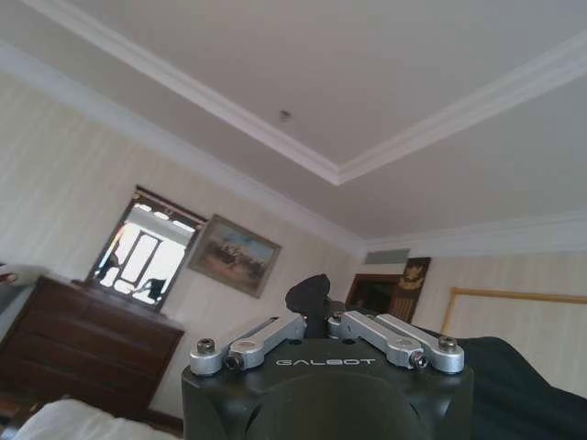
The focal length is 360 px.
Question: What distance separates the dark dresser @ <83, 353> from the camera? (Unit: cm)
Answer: 269.4 cm

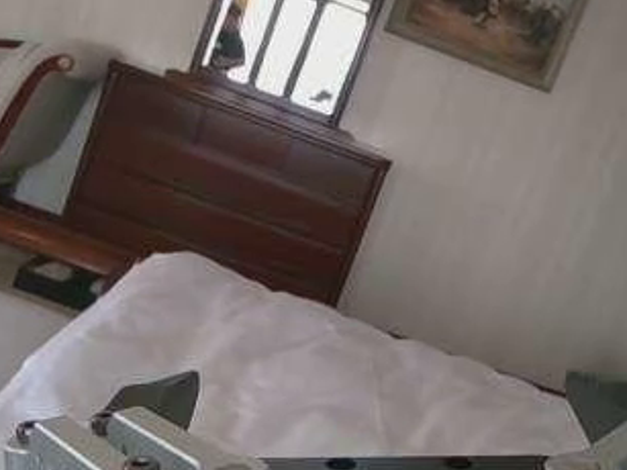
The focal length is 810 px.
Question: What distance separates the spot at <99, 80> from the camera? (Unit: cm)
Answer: 319.2 cm

